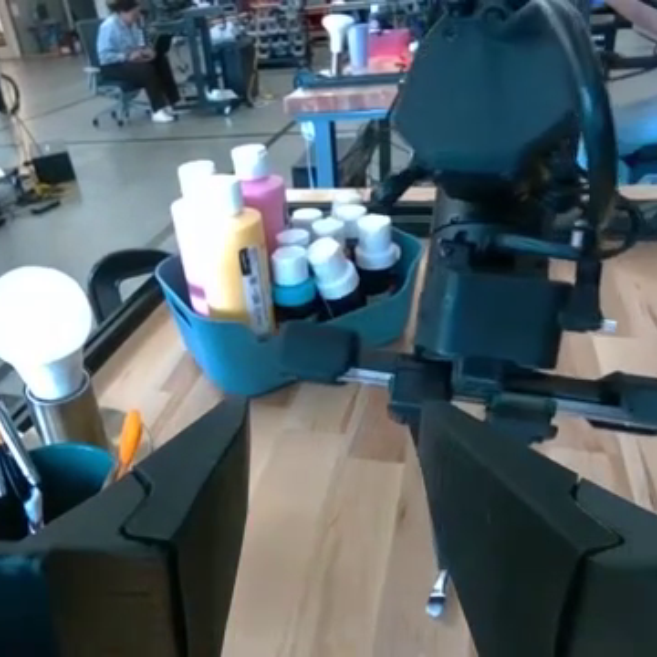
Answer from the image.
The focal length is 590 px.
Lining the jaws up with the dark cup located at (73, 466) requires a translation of 11 cm to the left and 9 cm down.
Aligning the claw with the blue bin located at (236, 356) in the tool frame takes 5 cm to the left and 11 cm down.
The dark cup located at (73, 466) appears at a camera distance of 27 cm.
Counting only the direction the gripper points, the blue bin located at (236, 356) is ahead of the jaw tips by 30 cm.
